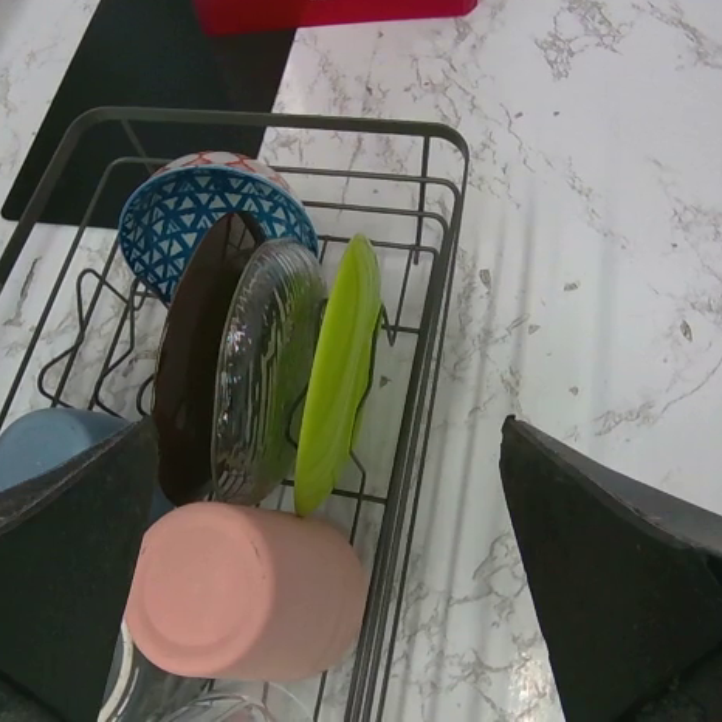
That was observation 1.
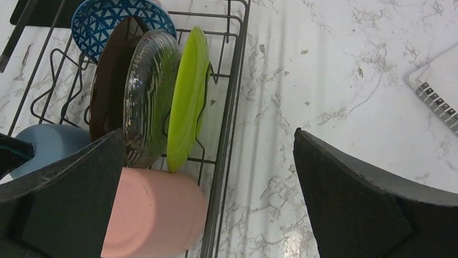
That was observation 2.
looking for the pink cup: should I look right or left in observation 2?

left

